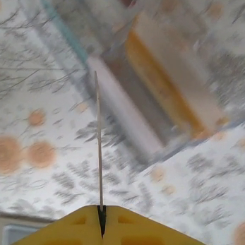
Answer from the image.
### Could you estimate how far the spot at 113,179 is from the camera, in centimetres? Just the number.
27.7

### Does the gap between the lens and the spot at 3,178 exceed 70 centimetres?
No

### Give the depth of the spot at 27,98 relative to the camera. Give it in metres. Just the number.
0.283

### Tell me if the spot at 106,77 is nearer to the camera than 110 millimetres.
No

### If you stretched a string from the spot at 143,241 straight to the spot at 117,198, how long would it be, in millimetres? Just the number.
210

